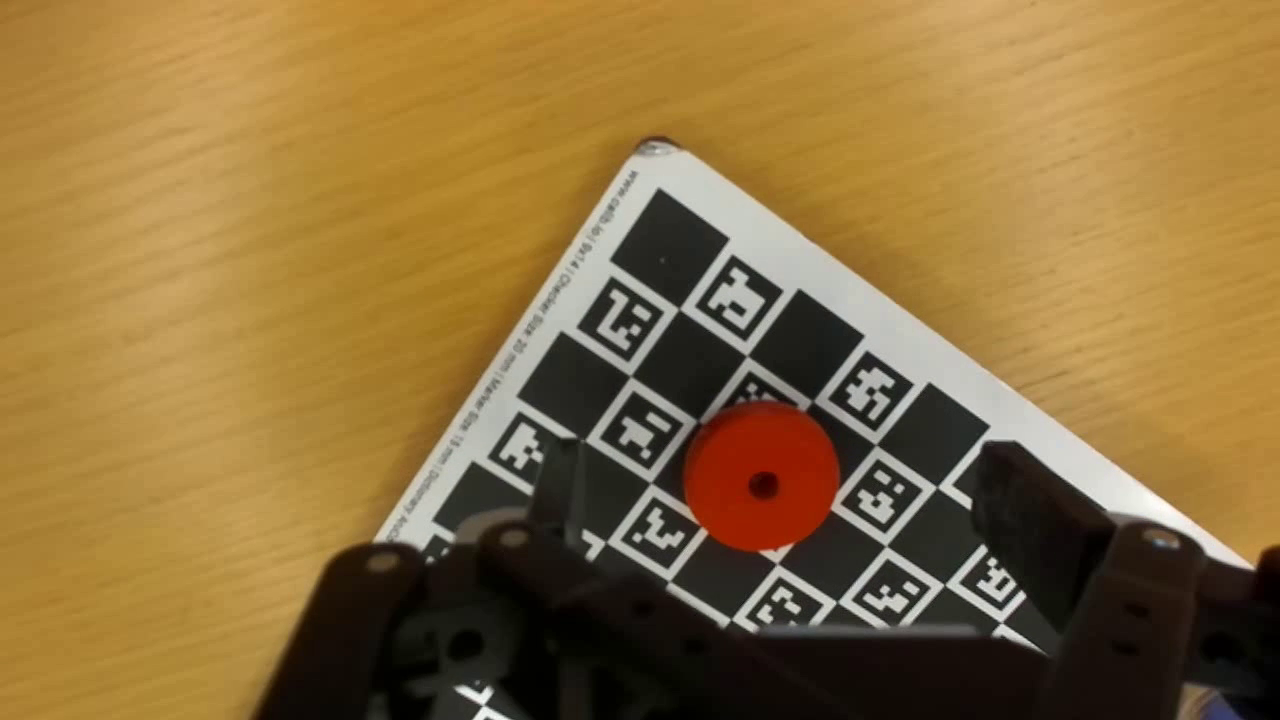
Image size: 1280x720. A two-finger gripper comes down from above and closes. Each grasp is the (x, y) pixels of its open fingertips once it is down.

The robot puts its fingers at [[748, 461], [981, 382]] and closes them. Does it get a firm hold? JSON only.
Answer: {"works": false, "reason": "finger_hits_object"}

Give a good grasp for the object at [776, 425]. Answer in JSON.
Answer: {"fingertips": [[647, 513], [870, 422]]}

